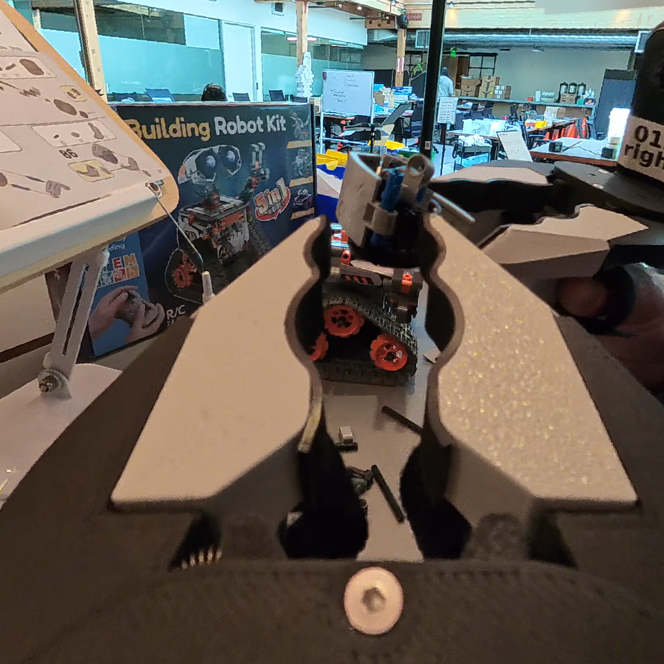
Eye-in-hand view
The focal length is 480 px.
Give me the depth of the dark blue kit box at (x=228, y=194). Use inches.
Approximately 20.7 inches.
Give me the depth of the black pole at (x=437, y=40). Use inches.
Approximately 56.9 inches.
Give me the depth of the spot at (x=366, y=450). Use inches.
Approximately 14.6 inches.
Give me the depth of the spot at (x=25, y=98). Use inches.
Approximately 12.4 inches.
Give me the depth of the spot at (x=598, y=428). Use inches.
Approximately 2.8 inches.
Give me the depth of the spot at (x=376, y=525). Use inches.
Approximately 12.3 inches.
